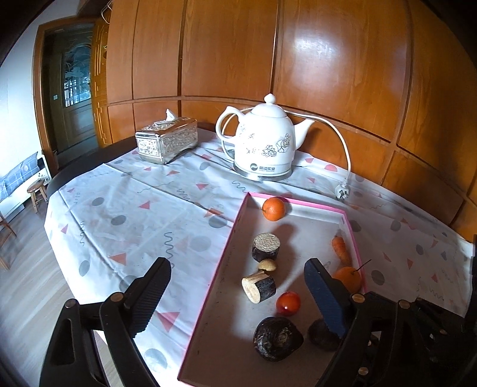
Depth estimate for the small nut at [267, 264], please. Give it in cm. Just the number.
20.4
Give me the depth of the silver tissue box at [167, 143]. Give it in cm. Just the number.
44.5
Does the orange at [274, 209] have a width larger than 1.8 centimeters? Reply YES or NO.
YES
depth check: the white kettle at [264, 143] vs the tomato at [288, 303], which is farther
white kettle
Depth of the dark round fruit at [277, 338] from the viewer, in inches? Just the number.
5.3
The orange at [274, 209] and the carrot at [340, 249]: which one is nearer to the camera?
carrot
